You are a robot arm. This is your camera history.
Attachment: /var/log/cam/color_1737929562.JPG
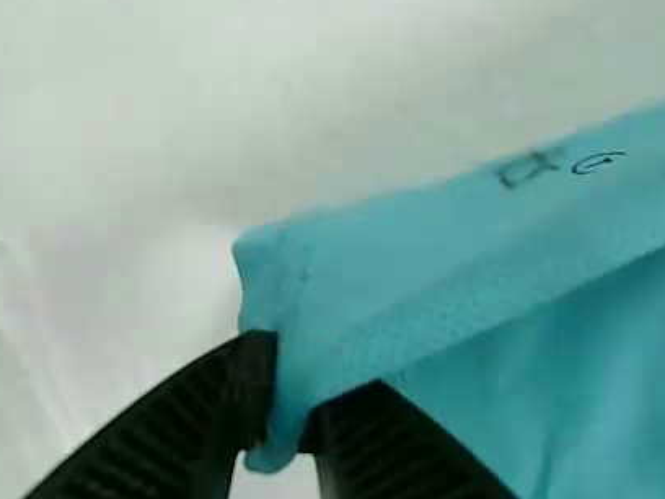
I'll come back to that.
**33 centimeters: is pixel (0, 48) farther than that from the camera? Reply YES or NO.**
NO

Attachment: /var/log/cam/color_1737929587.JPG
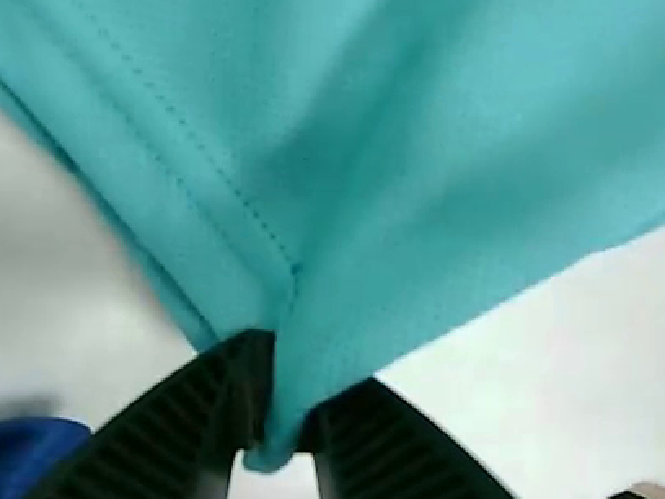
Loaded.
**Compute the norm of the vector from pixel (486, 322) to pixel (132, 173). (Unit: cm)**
approximately 8.3 centimeters

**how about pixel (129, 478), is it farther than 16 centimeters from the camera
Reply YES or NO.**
NO

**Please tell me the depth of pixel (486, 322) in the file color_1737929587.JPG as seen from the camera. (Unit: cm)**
approximately 16.4 centimeters

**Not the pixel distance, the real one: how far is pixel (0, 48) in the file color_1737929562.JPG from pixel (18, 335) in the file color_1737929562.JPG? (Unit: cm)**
approximately 7.9 centimeters

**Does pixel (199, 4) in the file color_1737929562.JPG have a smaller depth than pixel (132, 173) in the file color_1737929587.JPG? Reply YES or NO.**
NO

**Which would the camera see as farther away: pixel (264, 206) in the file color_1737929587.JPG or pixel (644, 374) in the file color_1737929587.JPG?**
pixel (644, 374) in the file color_1737929587.JPG

